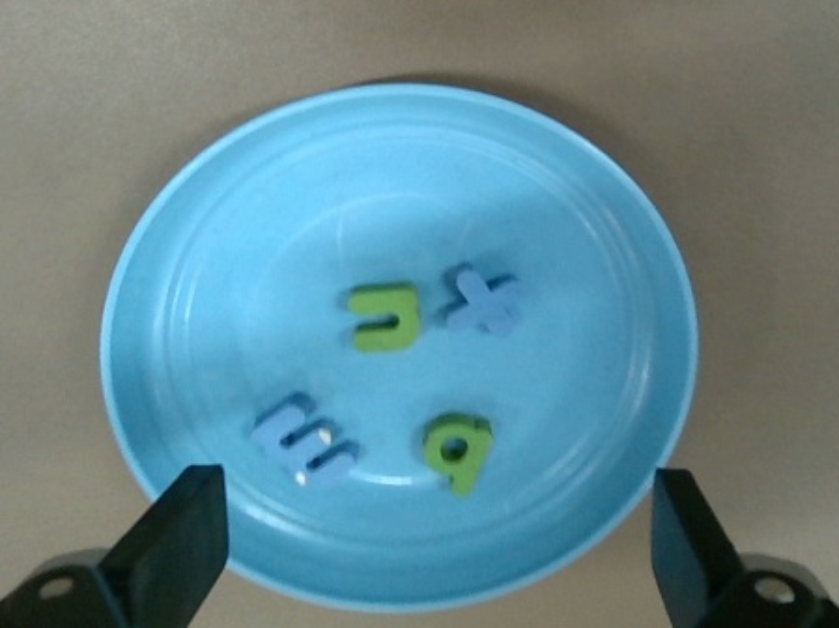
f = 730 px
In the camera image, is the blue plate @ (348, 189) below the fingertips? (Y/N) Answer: N.
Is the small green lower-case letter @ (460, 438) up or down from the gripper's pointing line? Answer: Shift down.
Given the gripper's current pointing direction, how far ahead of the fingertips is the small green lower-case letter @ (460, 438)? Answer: About 4 inches along the axis.
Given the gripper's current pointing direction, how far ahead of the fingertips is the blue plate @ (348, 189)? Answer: About 3 inches along the axis.
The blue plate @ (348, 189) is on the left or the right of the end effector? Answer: Left, no doubt.
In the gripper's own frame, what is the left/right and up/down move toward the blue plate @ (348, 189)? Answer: Go 1 inch to the left and 3 inches up.
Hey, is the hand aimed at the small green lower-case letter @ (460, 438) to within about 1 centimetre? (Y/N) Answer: N
